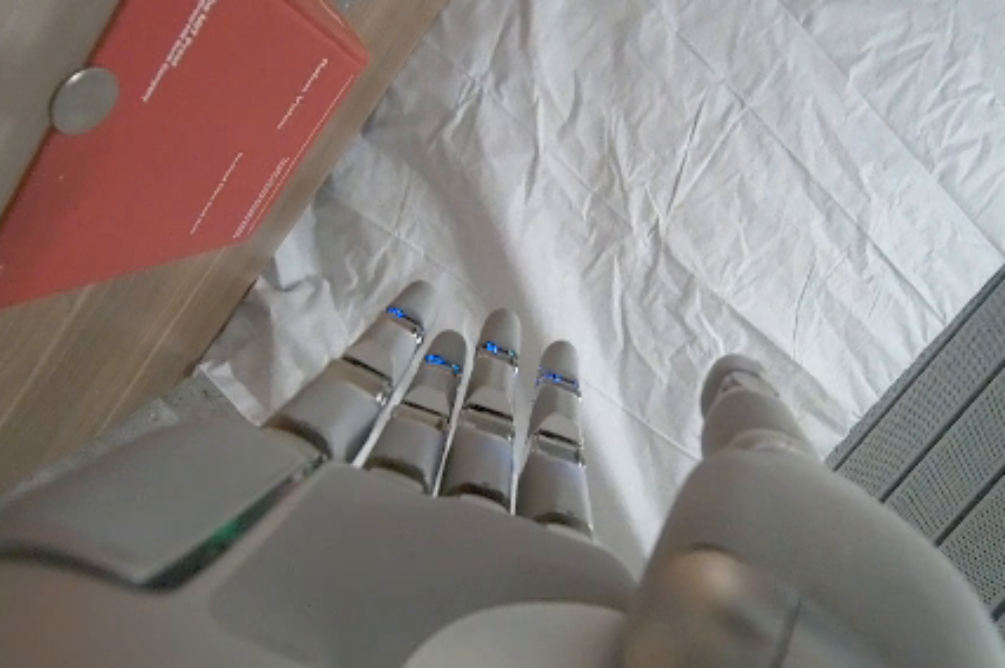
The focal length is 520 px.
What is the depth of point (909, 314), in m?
0.81
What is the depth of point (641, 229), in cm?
71.5
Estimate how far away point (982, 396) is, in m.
1.45
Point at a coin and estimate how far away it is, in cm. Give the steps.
Pixel: (83, 99)
Endpoints: (82, 69), (82, 132)
Size in the image = 132 − 69 = 63 px
Actual size ≈ 2.0 cm
Depth = focal length × actual size ÷ size in the image = 520 × 2.0 ÷ 63 = 16.5 cm
